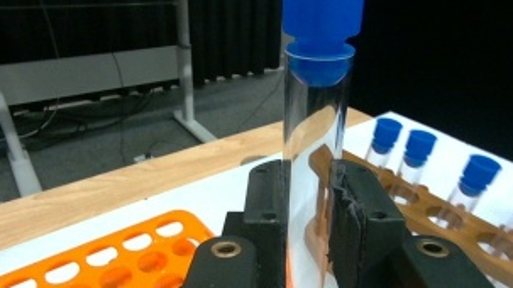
Q1. Suppose the blue cap at (479, 171) stays put and the blue-capped test tube at (388, 127) gets nudged away from it. Seen from the camera, does the blue-capped test tube at (388, 127) slide right or left?
A1. left

Q2. A crop window is centered on the blue-capped test tube at (388, 127). To re-center it on the blue cap at (479, 171), which way should it slide, left or right?
A2. right

Q3. With a gradient filter shading the upper part of the frame, which of the blue-capped test tube at (388, 127) or the blue cap at (479, 171) receives heavier shading?
A3. the blue-capped test tube

